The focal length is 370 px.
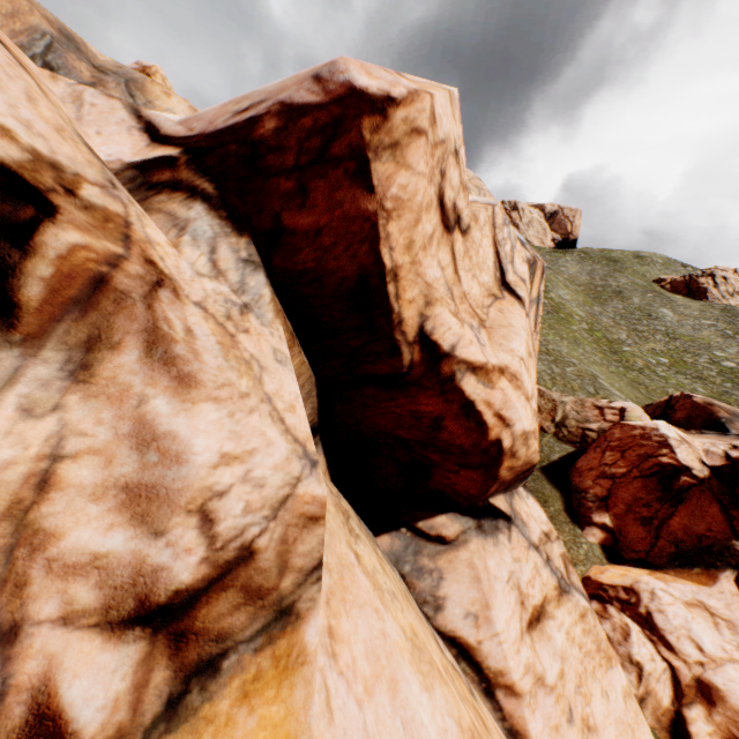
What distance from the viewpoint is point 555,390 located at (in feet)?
89.1

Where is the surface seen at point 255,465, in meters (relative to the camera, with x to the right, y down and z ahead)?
(-1.28, 1.08, 4.14)

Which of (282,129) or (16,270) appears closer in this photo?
(16,270)

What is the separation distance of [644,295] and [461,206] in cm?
6784

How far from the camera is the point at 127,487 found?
3.47 metres

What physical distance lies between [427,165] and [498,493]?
24.6ft

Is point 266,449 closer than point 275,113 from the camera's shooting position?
Yes

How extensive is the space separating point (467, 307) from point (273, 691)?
23.2ft

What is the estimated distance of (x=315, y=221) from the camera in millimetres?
5723

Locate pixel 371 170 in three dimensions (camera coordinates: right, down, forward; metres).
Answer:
(0.03, -2.93, 5.44)

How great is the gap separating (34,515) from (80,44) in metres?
17.1

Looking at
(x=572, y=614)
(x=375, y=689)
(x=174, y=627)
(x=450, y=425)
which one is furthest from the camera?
(x=572, y=614)

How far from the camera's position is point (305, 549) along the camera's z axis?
166 inches

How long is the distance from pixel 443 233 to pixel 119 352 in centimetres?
599

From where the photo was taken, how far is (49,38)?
36.7ft

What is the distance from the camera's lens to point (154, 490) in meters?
3.58

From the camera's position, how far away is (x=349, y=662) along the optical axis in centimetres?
440

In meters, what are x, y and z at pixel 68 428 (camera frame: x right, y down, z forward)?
(-2.70, 0.53, 3.32)

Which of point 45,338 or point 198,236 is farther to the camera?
point 198,236

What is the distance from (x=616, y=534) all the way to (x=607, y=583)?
141 inches

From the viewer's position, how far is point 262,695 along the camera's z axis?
3562mm

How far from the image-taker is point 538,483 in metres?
19.0

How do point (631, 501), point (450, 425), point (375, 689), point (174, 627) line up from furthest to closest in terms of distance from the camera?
point (631, 501), point (450, 425), point (375, 689), point (174, 627)
